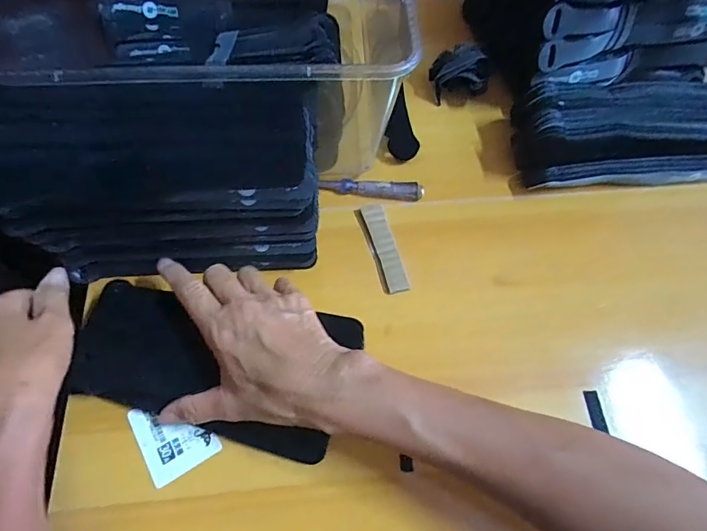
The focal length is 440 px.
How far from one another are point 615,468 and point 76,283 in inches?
15.64

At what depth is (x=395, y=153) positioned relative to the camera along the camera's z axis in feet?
1.411

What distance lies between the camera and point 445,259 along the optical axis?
0.385 metres

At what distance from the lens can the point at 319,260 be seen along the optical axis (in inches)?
15.11

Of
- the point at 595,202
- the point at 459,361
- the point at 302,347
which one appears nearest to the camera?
the point at 302,347

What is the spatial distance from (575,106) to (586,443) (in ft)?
0.945

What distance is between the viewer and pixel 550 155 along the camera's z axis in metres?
0.393

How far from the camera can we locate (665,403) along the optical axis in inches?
16.42

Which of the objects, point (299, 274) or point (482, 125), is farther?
point (482, 125)

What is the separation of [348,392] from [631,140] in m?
0.346

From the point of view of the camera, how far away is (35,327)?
0.880ft

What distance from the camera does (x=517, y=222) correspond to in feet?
1.323

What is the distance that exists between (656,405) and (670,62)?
33.9cm

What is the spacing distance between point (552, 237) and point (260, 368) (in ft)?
0.928

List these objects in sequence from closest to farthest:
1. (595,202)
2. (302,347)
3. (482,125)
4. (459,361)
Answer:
(302,347)
(459,361)
(595,202)
(482,125)

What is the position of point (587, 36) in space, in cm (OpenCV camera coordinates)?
(21.5, -21.0, 40.8)

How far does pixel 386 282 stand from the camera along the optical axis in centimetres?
37.2

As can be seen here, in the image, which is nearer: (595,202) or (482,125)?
(595,202)

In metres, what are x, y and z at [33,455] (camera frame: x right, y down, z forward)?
(-0.167, 0.099, 0.232)

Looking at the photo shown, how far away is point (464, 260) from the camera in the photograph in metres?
0.389

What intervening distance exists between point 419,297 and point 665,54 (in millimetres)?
355

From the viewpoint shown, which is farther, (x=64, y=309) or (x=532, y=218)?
(x=532, y=218)

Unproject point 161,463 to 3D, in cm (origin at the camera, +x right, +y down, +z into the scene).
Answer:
(-13.5, 13.9, 31.3)
